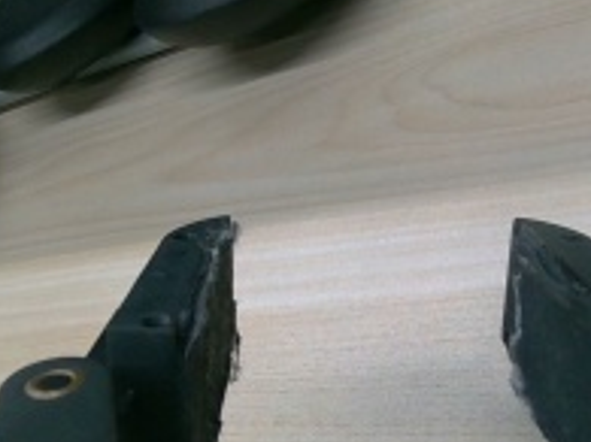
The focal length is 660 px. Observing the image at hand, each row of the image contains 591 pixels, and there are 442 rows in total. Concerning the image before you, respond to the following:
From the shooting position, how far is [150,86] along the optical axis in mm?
259

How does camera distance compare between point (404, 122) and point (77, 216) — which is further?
point (77, 216)

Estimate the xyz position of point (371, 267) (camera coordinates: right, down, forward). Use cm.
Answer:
(1.7, 1.1, 15.0)

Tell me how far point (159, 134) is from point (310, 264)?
0.098 m

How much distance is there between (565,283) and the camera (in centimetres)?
7.8

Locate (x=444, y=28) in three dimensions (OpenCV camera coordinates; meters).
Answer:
(0.043, -0.056, 0.189)

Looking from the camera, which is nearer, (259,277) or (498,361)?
(498,361)

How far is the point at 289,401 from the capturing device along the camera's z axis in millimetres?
139

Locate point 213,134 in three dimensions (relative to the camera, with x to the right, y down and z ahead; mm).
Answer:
(-26, -28, 216)

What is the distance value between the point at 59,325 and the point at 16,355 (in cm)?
1.6

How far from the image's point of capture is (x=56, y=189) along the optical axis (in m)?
0.246

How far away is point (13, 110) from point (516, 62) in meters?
0.240

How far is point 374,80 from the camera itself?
0.191 metres

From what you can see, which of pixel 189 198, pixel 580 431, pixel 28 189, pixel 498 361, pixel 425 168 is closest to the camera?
pixel 580 431

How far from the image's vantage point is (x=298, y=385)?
0.461 feet

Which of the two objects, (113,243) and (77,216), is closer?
(113,243)

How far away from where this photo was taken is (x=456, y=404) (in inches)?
4.75

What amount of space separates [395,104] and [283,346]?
7.4 cm

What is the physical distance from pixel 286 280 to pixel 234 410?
3.3 cm

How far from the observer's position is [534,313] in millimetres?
88

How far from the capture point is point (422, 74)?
181 millimetres

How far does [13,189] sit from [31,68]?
0.162ft

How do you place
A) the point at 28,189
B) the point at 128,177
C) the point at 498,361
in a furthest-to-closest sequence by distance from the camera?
the point at 28,189, the point at 128,177, the point at 498,361
